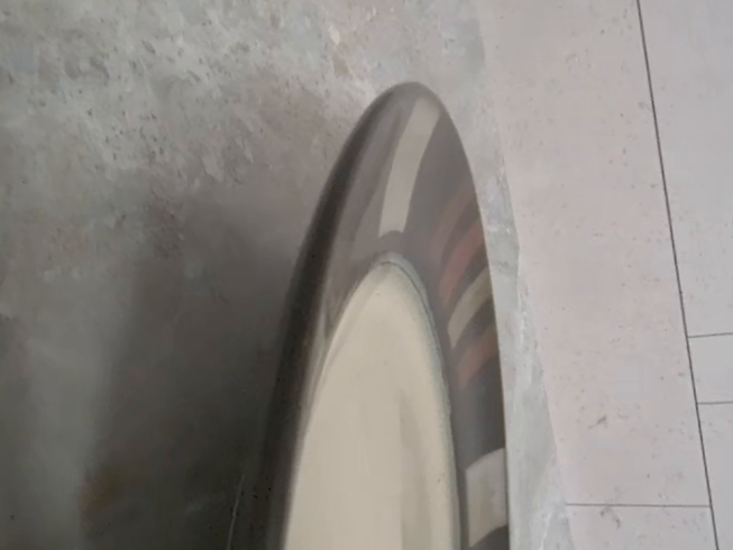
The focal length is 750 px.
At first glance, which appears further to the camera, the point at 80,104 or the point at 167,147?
the point at 167,147

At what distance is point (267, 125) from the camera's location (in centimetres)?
19.4

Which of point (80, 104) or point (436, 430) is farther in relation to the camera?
point (436, 430)

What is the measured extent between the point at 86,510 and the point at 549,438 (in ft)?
1.170

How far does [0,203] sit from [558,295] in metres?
0.405

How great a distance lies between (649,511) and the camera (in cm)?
49.5

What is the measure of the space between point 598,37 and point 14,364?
1.293ft

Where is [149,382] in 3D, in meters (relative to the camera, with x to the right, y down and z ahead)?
(-0.042, 0.019, 0.137)

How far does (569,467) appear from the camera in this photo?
503 mm

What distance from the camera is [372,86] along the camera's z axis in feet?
0.873

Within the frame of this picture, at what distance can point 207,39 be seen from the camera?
6.79 inches

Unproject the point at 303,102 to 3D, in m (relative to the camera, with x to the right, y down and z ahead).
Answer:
(-0.020, -0.045, 0.215)

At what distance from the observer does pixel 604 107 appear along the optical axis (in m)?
0.445

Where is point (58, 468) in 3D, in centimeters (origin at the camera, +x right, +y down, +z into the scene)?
(-5.0, 2.9, 11.4)

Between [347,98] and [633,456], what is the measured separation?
33.2cm

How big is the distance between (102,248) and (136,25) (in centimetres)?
4.7

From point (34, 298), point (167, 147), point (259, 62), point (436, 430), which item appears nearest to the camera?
point (34, 298)

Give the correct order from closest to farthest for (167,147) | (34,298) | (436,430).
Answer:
(34,298), (167,147), (436,430)

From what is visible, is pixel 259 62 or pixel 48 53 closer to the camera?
pixel 48 53

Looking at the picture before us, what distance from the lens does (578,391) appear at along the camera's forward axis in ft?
1.606

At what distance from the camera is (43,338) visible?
0.376ft

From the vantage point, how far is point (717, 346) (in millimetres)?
460

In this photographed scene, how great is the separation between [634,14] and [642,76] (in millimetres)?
31
